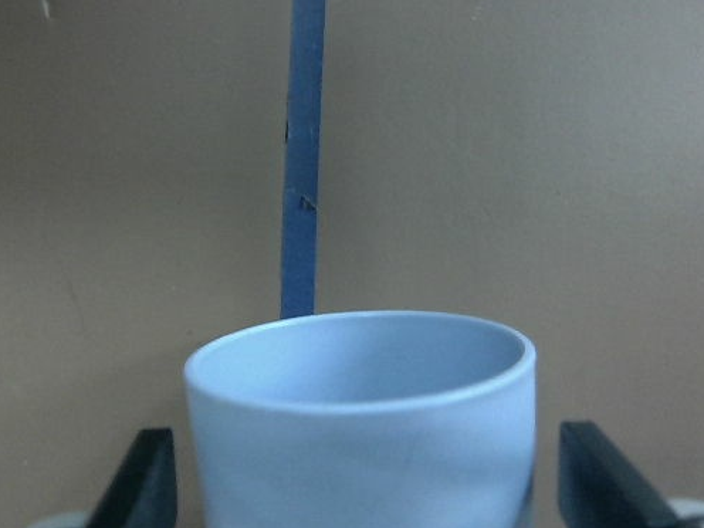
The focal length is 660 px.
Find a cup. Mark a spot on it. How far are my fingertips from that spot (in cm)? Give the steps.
Where the fingertips would meet: pixel (362, 443), depth ~ 16.0 cm
Cup: pixel (359, 427), depth ~ 12.7 cm
Ahead = object depth - fingertip depth = 12.7 - 16.0 = -3.3 cm
Right of the fingertips ~ -0.3 cm
Down from the fingertips ~ -1.5 cm
Straight-line distance = sqrt(ahead**2 + right**2 + down**2) = sqrt((-3.3)**2 + (-0.3)**2 + (-1.5)**2) = 3.6 cm
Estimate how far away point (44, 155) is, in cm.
18.4
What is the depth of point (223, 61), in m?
0.194
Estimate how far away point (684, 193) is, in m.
0.218
